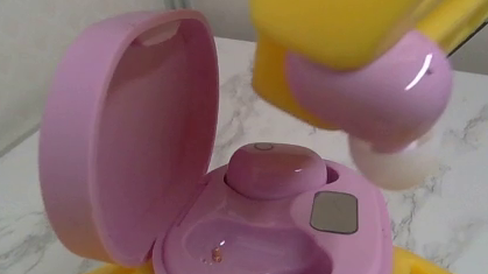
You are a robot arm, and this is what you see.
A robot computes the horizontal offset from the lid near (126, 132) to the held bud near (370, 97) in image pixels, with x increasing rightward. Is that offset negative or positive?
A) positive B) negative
A

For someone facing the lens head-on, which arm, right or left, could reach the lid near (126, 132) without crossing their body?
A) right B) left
A

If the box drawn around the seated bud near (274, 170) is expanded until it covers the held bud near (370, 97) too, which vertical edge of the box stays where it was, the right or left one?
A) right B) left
B

